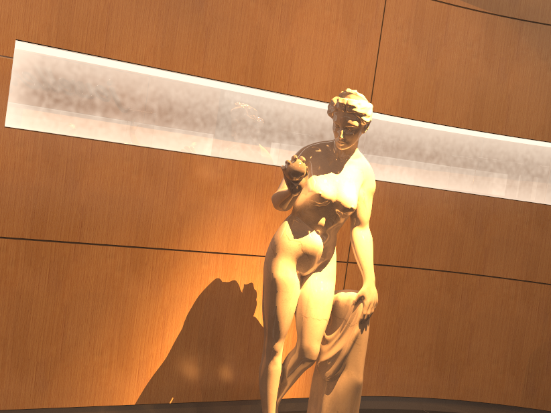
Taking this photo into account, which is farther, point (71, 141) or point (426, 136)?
point (426, 136)

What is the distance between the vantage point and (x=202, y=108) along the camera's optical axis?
10.2ft

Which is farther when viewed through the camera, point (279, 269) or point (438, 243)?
point (438, 243)

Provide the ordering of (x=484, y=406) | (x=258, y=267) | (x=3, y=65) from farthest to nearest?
(x=484, y=406) > (x=258, y=267) > (x=3, y=65)

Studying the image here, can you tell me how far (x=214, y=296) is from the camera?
3.26 metres

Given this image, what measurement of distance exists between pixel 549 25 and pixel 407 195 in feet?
4.77

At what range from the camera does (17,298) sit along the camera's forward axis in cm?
285

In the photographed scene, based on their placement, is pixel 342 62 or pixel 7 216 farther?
pixel 342 62

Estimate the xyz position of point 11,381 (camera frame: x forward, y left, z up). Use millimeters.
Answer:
(2888, 1267, -841)

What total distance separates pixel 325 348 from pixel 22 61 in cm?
197

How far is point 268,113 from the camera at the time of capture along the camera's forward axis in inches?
129

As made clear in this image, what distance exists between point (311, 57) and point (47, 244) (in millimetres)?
1722

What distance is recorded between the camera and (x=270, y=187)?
3.33 meters

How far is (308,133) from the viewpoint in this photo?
3.39m

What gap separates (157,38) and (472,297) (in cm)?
252

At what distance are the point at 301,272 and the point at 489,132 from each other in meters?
1.77

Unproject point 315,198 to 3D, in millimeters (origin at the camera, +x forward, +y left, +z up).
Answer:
(2693, -181, 37)

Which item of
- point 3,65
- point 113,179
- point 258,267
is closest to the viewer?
point 3,65

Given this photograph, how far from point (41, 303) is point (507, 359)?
9.49 ft

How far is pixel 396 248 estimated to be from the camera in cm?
371

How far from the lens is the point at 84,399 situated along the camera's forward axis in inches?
120

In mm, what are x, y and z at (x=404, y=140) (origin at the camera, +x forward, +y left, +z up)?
(3654, -797, 406)

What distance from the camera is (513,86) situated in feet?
12.4
